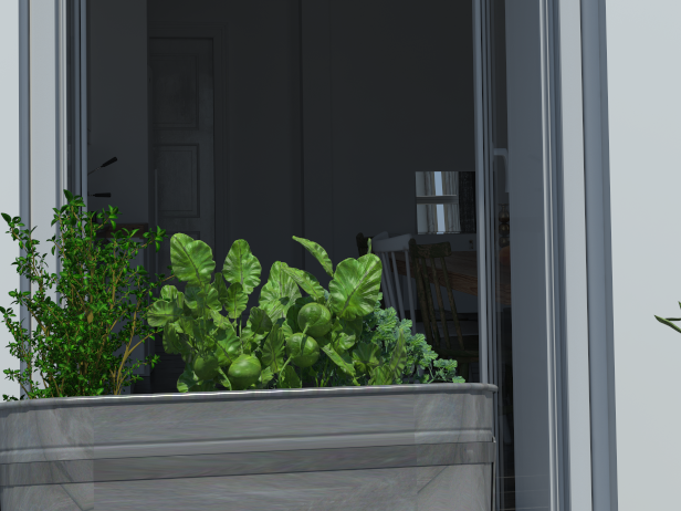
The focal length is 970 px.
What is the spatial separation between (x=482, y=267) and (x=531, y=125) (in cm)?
1047

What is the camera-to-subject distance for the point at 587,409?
2.21m

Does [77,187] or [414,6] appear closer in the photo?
[77,187]

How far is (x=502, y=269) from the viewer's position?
1153 cm

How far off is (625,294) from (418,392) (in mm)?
1289

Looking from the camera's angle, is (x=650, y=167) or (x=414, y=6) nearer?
(x=650, y=167)

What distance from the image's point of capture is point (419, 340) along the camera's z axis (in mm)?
995

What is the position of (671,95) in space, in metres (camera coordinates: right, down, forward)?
(0.70, -0.34, 2.08)

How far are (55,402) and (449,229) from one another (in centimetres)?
741

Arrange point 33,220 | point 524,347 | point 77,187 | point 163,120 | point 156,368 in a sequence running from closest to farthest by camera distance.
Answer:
point 77,187 < point 33,220 < point 156,368 < point 163,120 < point 524,347

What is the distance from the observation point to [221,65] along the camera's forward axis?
780 centimetres

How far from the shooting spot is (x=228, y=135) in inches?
308

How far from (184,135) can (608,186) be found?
6.12 meters

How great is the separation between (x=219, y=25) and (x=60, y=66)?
593 centimetres

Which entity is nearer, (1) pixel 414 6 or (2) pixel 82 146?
(2) pixel 82 146

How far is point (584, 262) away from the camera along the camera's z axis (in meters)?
2.19

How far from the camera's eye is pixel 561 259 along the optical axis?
2259 millimetres

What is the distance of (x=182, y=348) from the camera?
987 millimetres

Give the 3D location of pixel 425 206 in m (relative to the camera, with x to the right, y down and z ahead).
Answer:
(0.70, -0.41, 8.13)

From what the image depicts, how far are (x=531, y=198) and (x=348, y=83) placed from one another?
534 cm

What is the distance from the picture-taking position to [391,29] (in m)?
8.05

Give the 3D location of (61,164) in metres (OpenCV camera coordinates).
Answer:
(-0.60, -0.20, 2.06)

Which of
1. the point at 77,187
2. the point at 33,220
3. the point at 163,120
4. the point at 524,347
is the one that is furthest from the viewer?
the point at 524,347
